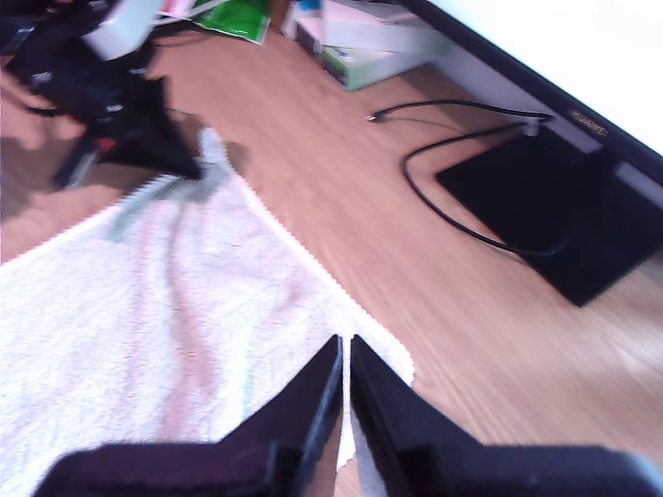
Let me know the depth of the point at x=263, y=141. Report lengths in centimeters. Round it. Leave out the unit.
47
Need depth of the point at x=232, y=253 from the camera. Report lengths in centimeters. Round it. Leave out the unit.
38
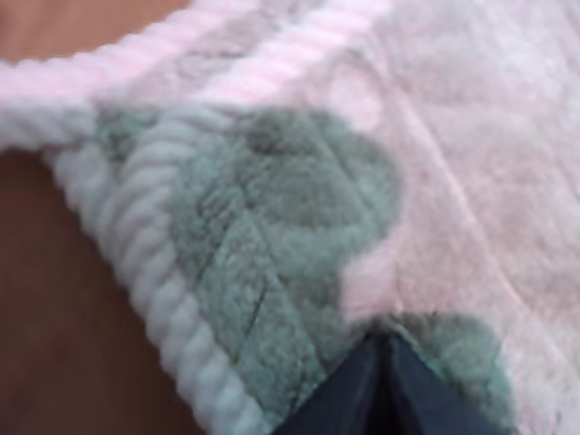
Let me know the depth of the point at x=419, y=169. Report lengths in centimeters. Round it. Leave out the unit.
14
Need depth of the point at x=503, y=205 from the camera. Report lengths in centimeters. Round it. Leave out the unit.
13
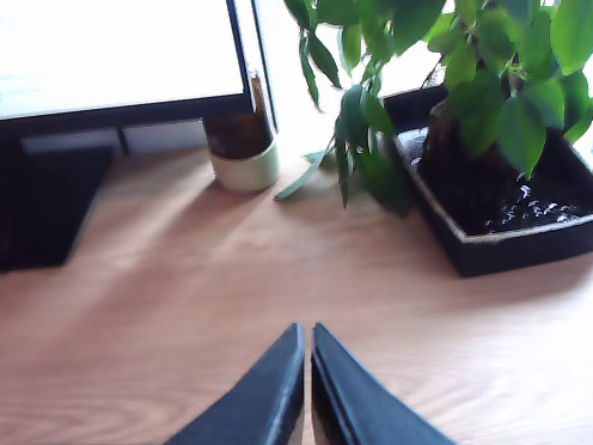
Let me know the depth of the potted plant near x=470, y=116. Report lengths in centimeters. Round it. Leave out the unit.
39
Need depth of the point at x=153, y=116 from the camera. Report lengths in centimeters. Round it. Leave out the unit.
41
